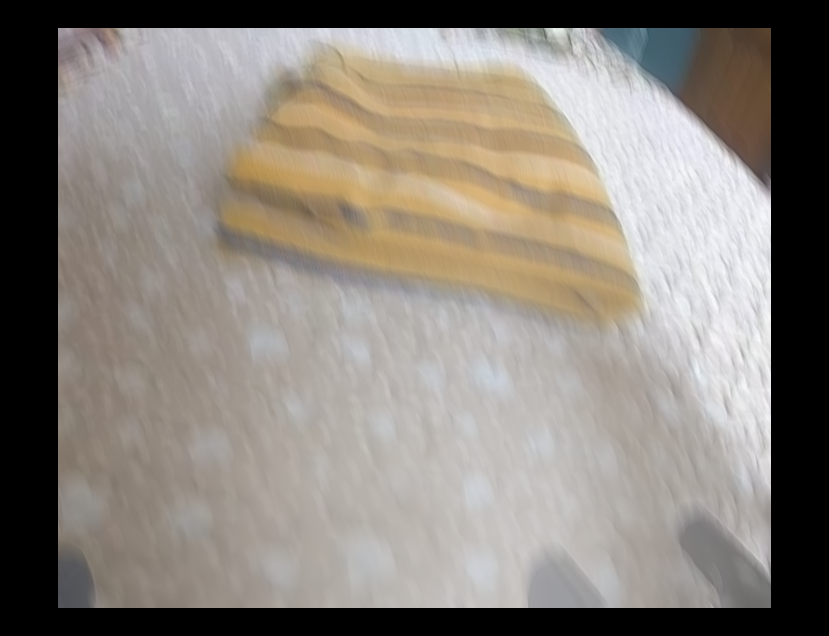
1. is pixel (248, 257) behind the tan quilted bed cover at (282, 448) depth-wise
Yes.
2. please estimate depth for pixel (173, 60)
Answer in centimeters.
Approximately 46.9 centimeters.
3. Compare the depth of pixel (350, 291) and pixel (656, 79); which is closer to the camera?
Pixel (350, 291).
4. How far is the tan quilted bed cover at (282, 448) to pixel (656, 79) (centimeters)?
Approximately 376.8 centimeters.
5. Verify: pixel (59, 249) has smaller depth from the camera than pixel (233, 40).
Yes.
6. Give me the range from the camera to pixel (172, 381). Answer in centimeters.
Approximately 17.6 centimeters.
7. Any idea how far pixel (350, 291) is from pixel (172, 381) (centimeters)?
Approximately 9.5 centimeters.
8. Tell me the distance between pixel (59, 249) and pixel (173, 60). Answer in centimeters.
Approximately 35.1 centimeters.
